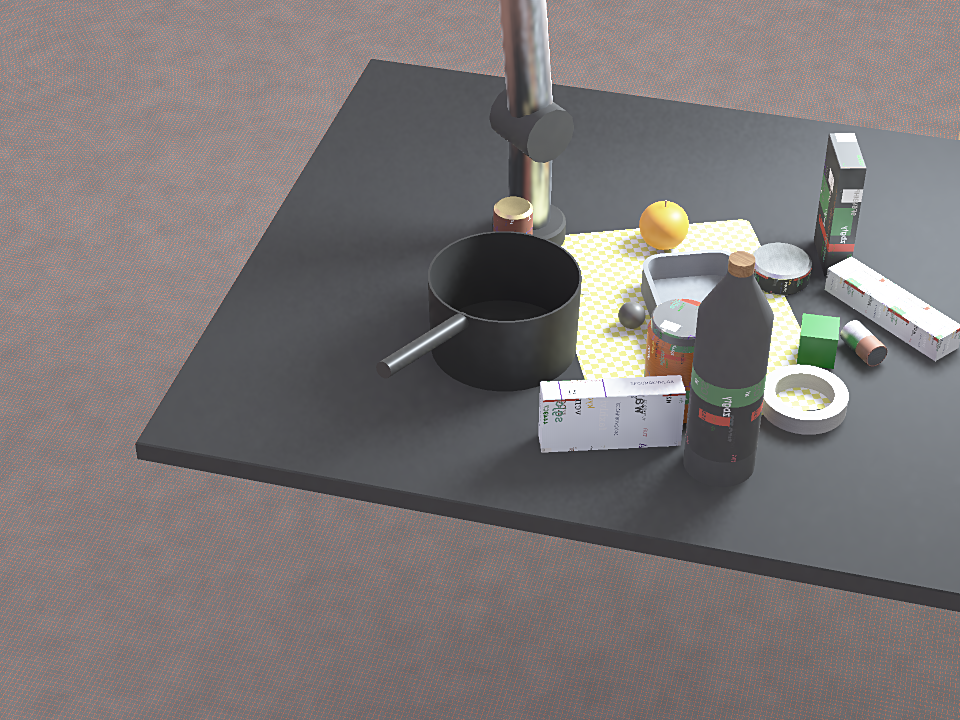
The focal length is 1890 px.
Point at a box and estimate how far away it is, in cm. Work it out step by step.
Location: (893, 308)
Edge pixels: (881, 326), (904, 290)
Size in pixels = √((904 − 881)² + (326 − 290)²) = 43 px
Real size ≈ 5.8 cm
Distance = focal length × real size ÷ size in pixels = 1890 × 5.8 ÷ 43 = 254.9 cm
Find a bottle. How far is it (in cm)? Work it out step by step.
Location: (728, 377)
Edge pixels: (693, 364), (766, 373)
Size in pixels = √((766 − 693)² + (373 − 364)²) = 74 px
Real size ≈ 8.6 cm
Distance = focal length × real size ÷ size in pixels = 1890 × 8.6 ÷ 74 = 219.6 cm
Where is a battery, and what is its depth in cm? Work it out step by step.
Location: (863, 343)
Edge pixels: (845, 325), (881, 361)
Size in pixels = √((881 − 845)² + (361 − 325)²) = 51 px
Real size ≈ 6.8 cm
Distance = focal length × real size ÷ size in pixels = 1890 × 6.8 ÷ 51 = 252.0 cm
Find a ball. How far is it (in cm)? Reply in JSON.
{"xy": [631, 315], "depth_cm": 252.4}
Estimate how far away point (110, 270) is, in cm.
406.5
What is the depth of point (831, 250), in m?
2.62
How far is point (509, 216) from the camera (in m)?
2.52
